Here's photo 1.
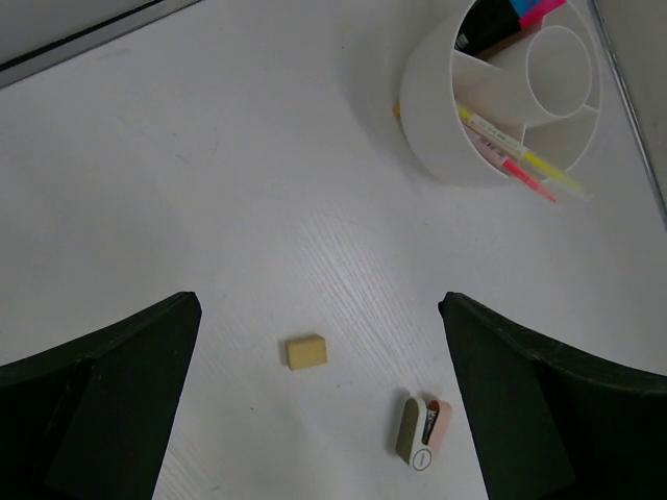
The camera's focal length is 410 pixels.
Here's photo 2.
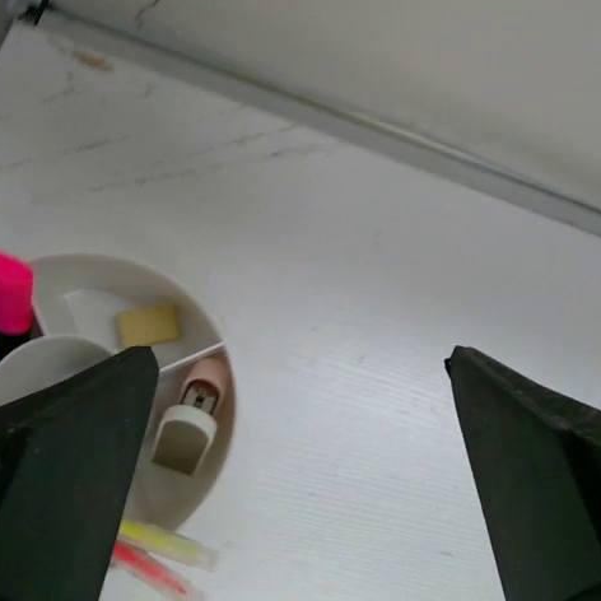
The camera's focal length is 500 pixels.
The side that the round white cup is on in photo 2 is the left.
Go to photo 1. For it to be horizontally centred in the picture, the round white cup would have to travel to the left.
